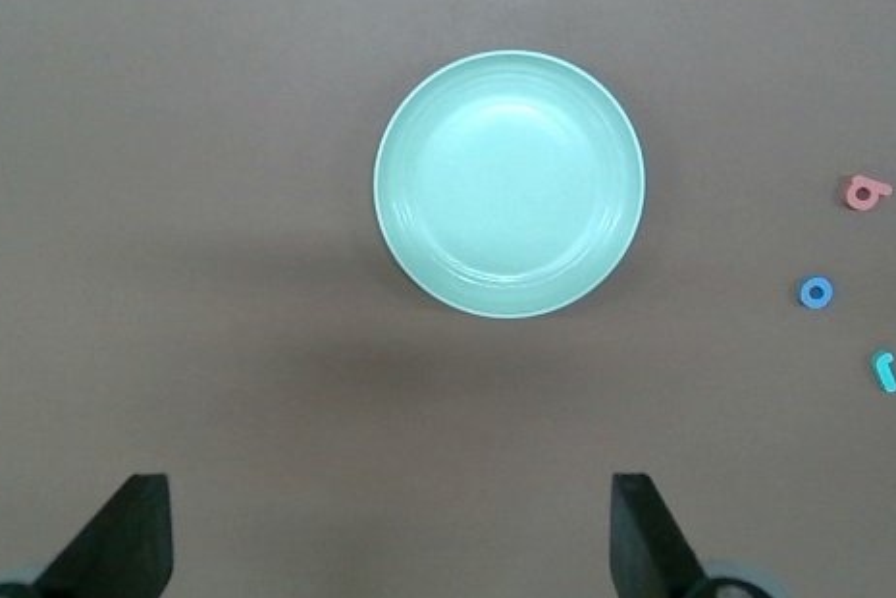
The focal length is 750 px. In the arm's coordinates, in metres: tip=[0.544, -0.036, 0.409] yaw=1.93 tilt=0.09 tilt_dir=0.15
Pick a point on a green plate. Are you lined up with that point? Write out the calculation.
Green plate: pixel (509, 182)
Going straight down, the gripper lands at: (436, 193)
Error right in the picture ≈ 0.055 m
Error up in the picture ≈ 0.008 m
Picture right, in the arm's axes = (cos(yaw), sin(yaw)) = (cos(1.93), sin(1.93)) = (-0.352, 0.936)
Picture up, in the arm's axes = (-sin(yaw), cos(yaw)) = (-0.936, -0.352)
Move = error right × picture right + error up × picture up = 0.055 × (-0.352, 0.936) + 0.008 × (-0.936, -0.352) = (-0.027, 0.049) m
Target = tip + move = (0.544, -0.036) + (-0.027, 0.049) = (0.517, 0.013) m
Length of the move = √((-0.027)² + 0.049²) = 0.056 m
Lined up (within 0.02 m)? 0.056 ≥ 0.02, so no
